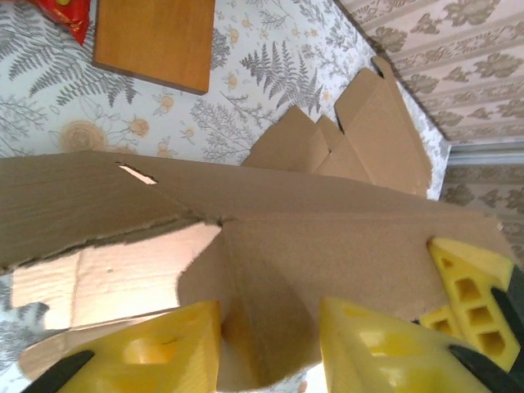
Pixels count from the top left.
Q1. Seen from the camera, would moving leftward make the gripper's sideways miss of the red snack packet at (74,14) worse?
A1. no

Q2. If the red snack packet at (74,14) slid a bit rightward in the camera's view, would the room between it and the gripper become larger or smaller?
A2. smaller

